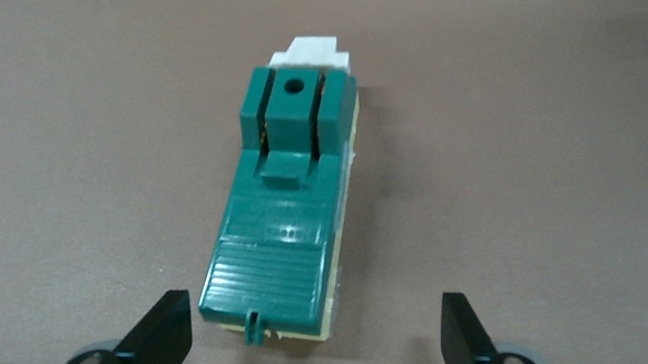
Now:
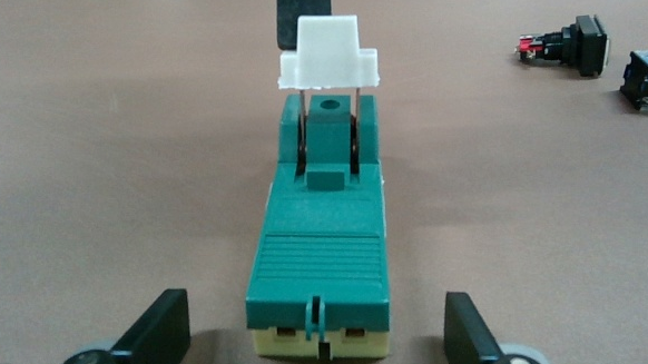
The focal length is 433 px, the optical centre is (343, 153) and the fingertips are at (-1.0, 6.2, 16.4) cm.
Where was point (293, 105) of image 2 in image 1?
[256, 87]
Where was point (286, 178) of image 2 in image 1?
[247, 171]
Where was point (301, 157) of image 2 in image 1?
[263, 145]
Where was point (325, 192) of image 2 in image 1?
[281, 191]
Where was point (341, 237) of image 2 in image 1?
[286, 248]
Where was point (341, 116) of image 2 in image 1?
[302, 105]
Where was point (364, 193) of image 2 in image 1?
[317, 195]
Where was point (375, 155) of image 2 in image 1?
[338, 144]
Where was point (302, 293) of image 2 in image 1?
[243, 307]
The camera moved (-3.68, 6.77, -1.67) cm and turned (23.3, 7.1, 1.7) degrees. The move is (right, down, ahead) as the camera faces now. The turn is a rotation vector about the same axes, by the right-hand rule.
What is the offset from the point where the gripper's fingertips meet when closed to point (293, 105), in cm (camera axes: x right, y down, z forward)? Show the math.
Same point in image 1: (256, 87)
Lens distortion: small
Without the rotation = (256, 87) rotated by (-23.3, -7.1, -1.7) degrees = (196, 271)
Parallax in y = 271 - 105 = 166 px
Pixels from centre = 271 - 153 = 118 px
Depth = (focal length · move down - pixels from centre · move ahead) / parallax = (433 · 6.77 - 118 · (-1.67)) / 166 = (2931.41 - (-197.06)) / 166 = 3128.47 / 166 = 18.8 cm
Right of the camera = (x - centre x) · depth / focal length = (293 - 343) · 18.8 / 433 = -2.2 cm
Down from the camera = (y - centre y) · depth / focal length = (105 - 153) · 18.8 / 433 = -2.1 cm
Offset = (right, down, depth) - fingertips = (-2.2, -2.1, 18.8) - (-1.0, 6.2, 16.4) = (-1.2, -8.3, 2.4) cm
Between the fingers? no
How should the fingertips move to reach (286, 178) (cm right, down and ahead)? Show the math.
Same point in image 1: (247, 171)
Lens distortion: small
Without the rotation = (247, 171) rotated by (-23.3, -7.1, -1.7) degrees = (177, 370)
Parallax in y = 370 - 178 = 192 px
Pixels from centre = 370 - 153 = 217 px
Depth = (focal length · move down - pixels from centre · move ahead) / parallax = (433 · 6.77 - 217 · (-1.67)) / 192 = (2931.41 - (-362.39)) / 192 = 3293.8 / 192 = 17.2 cm
Right of the camera = (x - centre x) · depth / focal length = (286 - 343) · 17.2 / 433 = -2.3 cm
Down from the camera = (y - centre y) · depth / focal length = (178 - 153) · 17.2 / 433 = 1.0 cm
Offset = (right, down, depth) - fingertips = (-2.3, 1.0, 17.2) - (-1.0, 6.2, 16.4) = (-1.3, -5.2, 0.8) cm
Between the fingers? no
